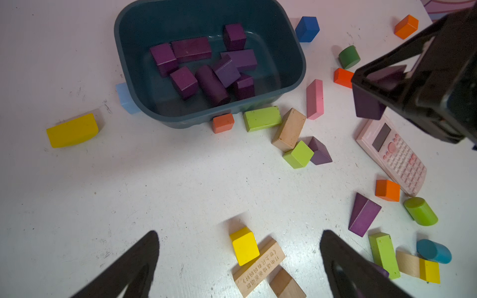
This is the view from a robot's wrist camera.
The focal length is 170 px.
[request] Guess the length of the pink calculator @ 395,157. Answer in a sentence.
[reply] It's about 15.2 cm long.
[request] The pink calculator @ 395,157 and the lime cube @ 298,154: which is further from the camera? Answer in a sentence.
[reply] I'd go with the pink calculator.
